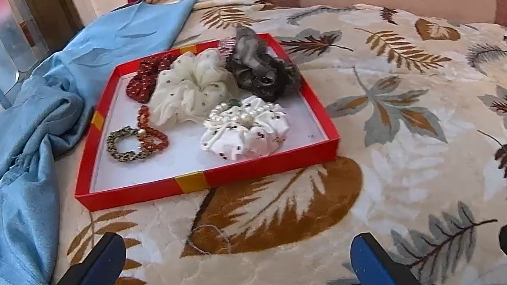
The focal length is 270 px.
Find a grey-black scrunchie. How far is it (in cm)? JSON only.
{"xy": [263, 71], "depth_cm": 28.0}
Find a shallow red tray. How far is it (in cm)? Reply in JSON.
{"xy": [198, 182], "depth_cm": 23.7}
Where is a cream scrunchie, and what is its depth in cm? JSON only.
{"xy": [193, 84], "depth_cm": 30.8}
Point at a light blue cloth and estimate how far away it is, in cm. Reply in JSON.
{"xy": [37, 127], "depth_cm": 27.8}
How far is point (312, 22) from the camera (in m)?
0.487
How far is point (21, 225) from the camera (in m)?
0.233
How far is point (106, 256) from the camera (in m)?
0.090
